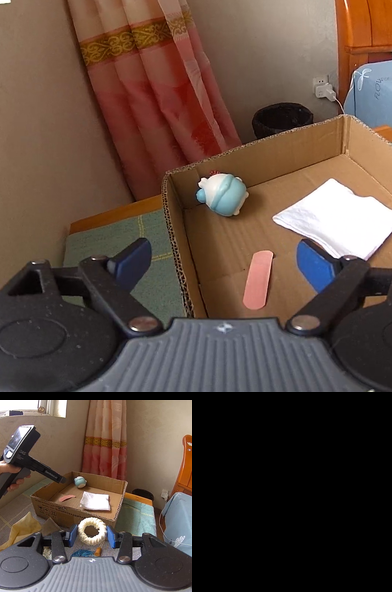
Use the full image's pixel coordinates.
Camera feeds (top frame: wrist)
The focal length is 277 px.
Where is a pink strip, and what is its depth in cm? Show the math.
Location: (258, 279)
Edges: (246, 278), (269, 281)
Size in the image = √((269 − 246)² + (281 − 278)²) = 23 px
Actual size ≈ 2.1 cm
Distance from the camera = focal length × actual size ÷ size in the image = 277 × 2.1 ÷ 23 = 25.3 cm
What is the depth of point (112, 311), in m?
0.064
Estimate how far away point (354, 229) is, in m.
0.253
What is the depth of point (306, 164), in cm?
36.2
